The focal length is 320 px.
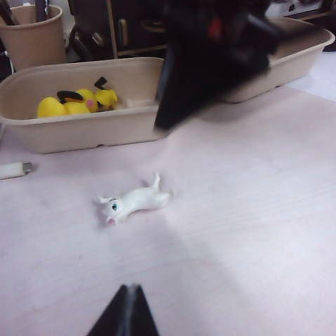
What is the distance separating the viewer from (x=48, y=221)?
247 mm

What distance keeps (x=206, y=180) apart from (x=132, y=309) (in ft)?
0.64

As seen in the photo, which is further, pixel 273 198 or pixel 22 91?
pixel 22 91

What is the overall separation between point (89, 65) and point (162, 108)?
18.2 cm

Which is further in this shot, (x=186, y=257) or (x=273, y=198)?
(x=273, y=198)

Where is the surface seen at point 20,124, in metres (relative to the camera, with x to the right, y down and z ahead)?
(-0.124, -0.036, 0.267)

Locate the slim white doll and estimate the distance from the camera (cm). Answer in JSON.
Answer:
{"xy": [135, 200], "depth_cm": 26.0}

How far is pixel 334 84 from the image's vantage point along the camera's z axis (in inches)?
15.87

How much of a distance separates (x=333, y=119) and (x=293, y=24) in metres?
0.17

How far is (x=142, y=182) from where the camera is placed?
278mm

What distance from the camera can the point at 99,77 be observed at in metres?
0.36

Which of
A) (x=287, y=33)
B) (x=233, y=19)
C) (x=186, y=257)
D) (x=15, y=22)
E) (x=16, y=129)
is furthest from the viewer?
(x=287, y=33)

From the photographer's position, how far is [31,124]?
0.885 feet

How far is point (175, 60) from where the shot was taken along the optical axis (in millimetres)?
176

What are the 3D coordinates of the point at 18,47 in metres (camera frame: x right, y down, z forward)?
(-0.158, -0.128, 0.336)

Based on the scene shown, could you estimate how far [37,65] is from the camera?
354 millimetres

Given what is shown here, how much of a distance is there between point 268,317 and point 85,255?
12.5cm

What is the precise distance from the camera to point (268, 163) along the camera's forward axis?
0.29 meters
